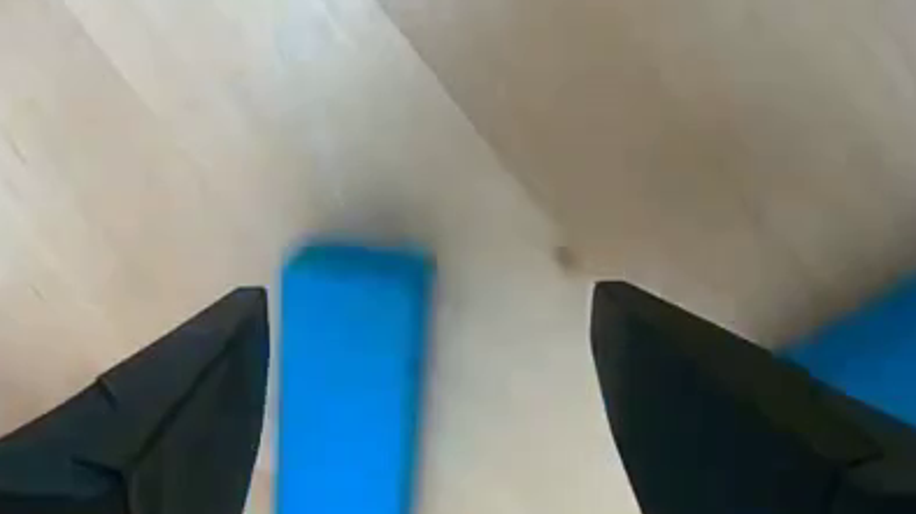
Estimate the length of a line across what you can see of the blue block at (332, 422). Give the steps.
Actual size ~ 2.4 cm
Edge pixels: (280, 420), (415, 426)
Size in the image = sqrt((415 - 280)**2 + (426 - 420)**2) = 135 px
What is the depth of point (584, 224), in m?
0.125
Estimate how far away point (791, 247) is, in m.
0.118
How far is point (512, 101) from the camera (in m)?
0.124
